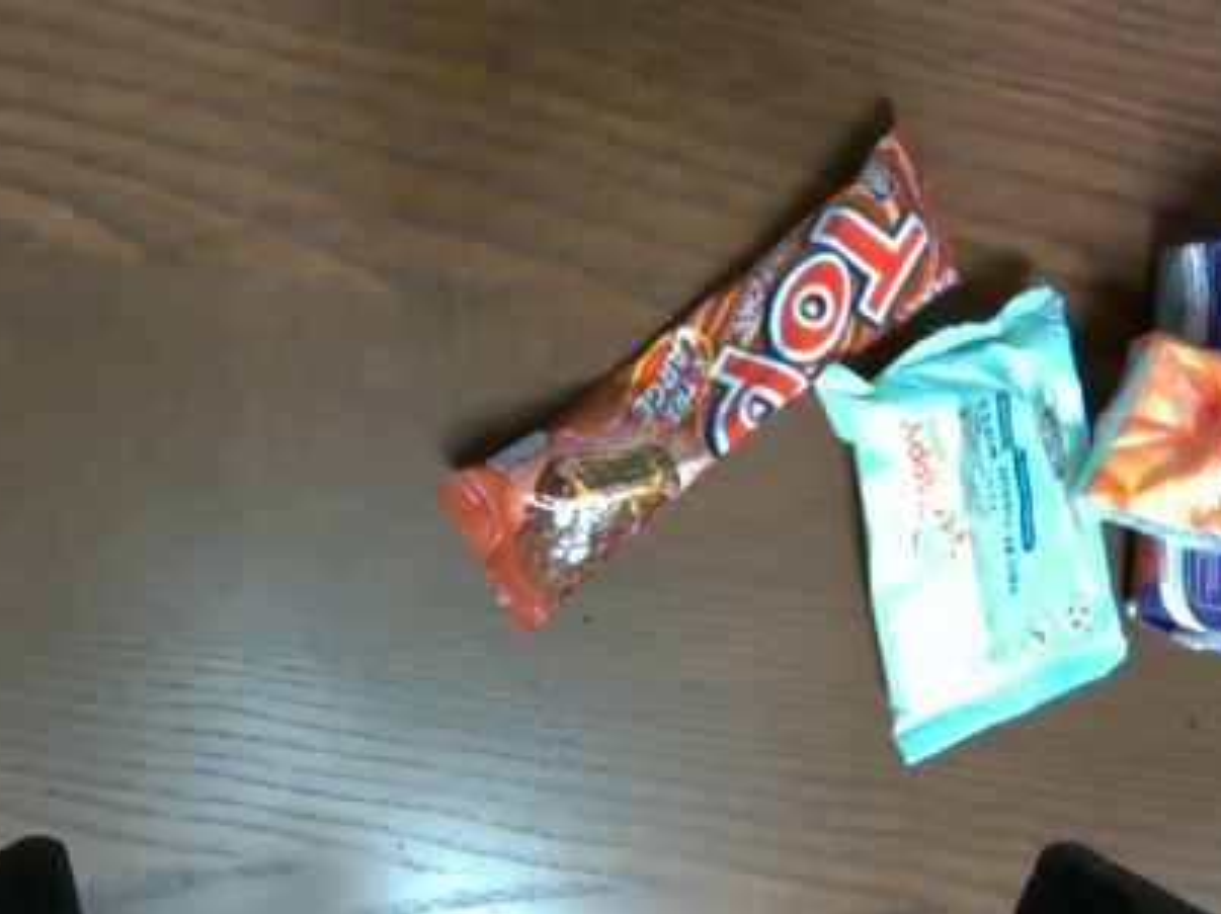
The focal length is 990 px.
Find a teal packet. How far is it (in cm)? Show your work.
Pixel: (997, 617)
Edges: (937, 331), (1021, 710)
Size in pixels = sqrt((1021 - 937)^2 + (710 - 331)^2) = 388 px
True size: about 12.1 cm
Depth = focal length * true size / size in pixels = 990 * 12.1 / 388 = 30.9 cm
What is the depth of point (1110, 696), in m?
0.336
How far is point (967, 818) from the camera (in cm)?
33.7
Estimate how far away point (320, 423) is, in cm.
29.7
